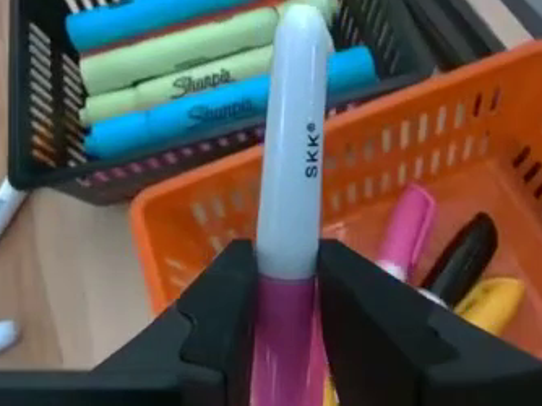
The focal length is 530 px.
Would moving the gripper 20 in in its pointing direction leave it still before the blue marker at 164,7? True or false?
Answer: false
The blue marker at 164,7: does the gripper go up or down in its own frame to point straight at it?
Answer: up
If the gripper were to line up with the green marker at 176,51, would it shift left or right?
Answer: left
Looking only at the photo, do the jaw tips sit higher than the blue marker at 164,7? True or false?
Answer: false
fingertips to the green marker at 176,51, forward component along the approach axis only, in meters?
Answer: 0.149 m
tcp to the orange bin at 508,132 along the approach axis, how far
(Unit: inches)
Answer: 3.8 in
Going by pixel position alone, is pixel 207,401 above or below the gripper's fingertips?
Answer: below
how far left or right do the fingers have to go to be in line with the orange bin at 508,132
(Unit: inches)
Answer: 3.7 in to the right
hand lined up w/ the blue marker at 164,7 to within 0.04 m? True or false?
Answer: false
